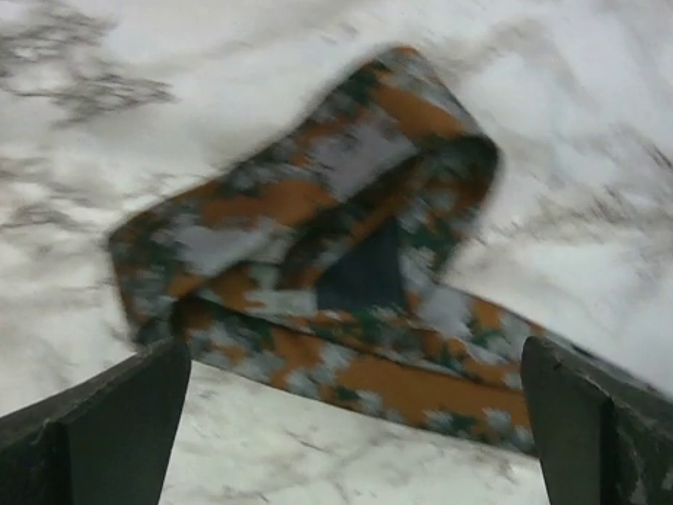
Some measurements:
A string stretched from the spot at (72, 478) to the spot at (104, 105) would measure 280 mm.
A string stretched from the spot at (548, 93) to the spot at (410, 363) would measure 160 mm.
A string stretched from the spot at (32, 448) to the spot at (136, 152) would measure 266 mm.
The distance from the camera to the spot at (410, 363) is 289 mm.
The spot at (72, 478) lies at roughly 94 mm from the camera.
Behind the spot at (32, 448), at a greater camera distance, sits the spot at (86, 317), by 245 mm.
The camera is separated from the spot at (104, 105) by 332 mm.
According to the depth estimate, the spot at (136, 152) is 328 mm from the camera.
